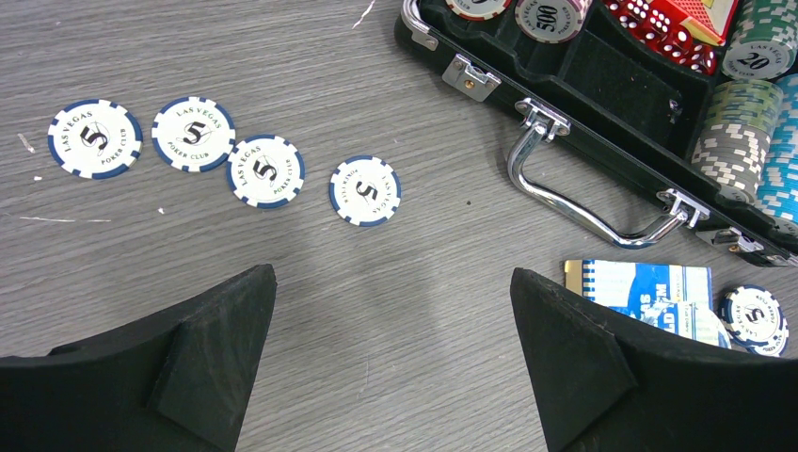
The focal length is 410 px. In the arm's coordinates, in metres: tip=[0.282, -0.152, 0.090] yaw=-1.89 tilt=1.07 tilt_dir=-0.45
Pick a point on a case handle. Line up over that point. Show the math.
Case handle: at (544, 124)
Spot straight below the gripper: (360, 284)
Gap right in the picture ~ 0.098 m
Gap up in the picture ~ 0.087 m
Picture right, in the arm's axes = (cos(yaw), sin(yaw)) = (cos(-1.89), sin(-1.89)) = (-0.314, -0.949)
Picture up, in the arm's axes = (-sin(yaw), cos(yaw)) = (0.949, -0.314)
Move = gap right * picture right + gap up * picture up = 0.098 * (-0.314, -0.949) + 0.087 * (0.949, -0.314) = (0.052, -0.120) m
Goal = tip + move = (0.282, -0.152) + (0.052, -0.120) = (0.334, -0.272) m
Distance to move = sqrt(0.052**2 + (-0.120)**2) = 0.131 m
Lined up to begin with (within 0.02 m)? 0.131 >= 0.02, so no
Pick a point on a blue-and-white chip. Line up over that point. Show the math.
Blue-and-white chip: at (95, 131)
Spot straight below the gripper: (360, 284)
Gap right in the picture ~ -0.133 m
Gap up in the picture ~ 0.073 m
Picture right, in the arm's axes = (cos(yaw), sin(yaw)) = (cos(-1.89), sin(-1.89)) = (-0.314, -0.949)
Picture up, in the arm's axes = (-sin(yaw), cos(yaw)) = (0.949, -0.314)
Move = gap right * picture right + gap up * picture up = -0.133 * (-0.314, -0.949) + 0.073 * (0.949, -0.314) = (0.111, 0.103) m
Goal = tip + move = (0.282, -0.152) + (0.111, 0.103) = (0.393, -0.049) m
Distance to move = sqrt(0.111**2 + 0.103**2) = 0.151 m
Lined up to begin with (within 0.02 m)? 0.151 >= 0.02, so no
